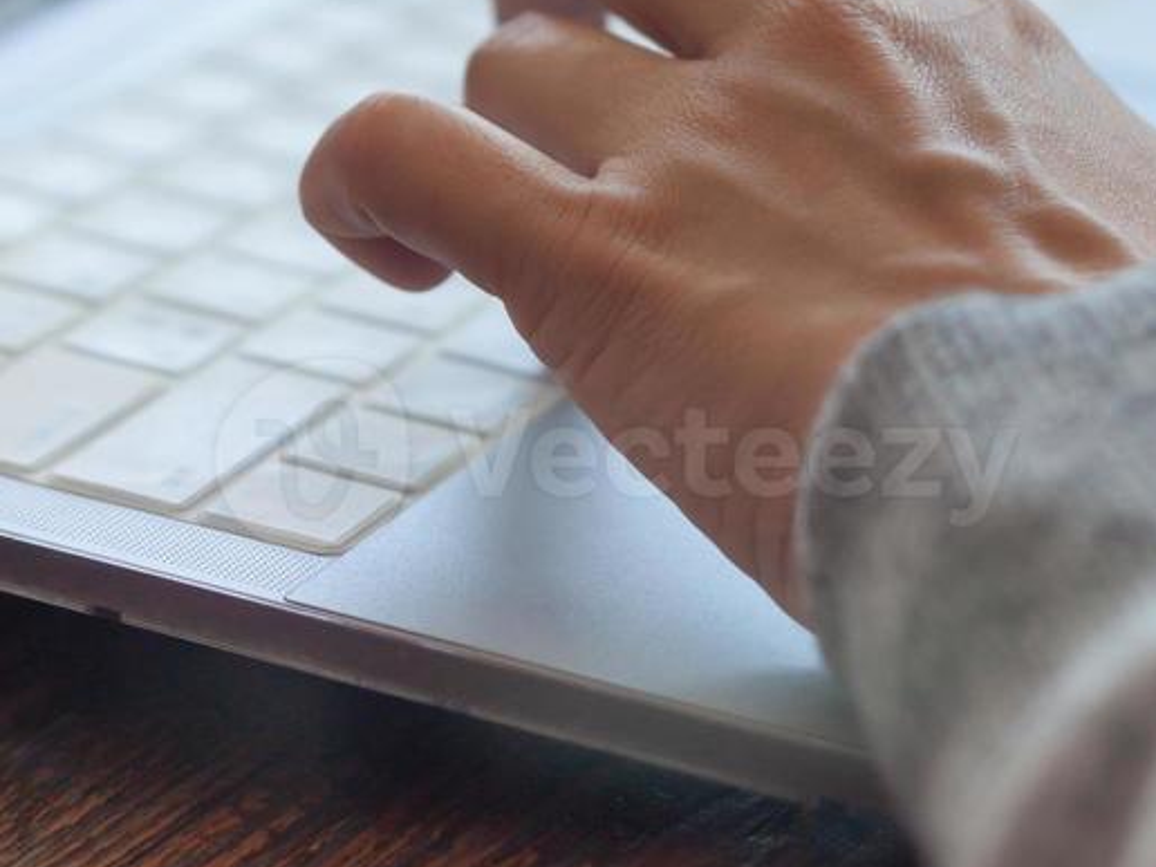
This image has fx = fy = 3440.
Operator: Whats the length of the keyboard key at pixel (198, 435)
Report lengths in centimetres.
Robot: 3.7
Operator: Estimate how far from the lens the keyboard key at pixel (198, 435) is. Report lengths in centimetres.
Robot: 43.3
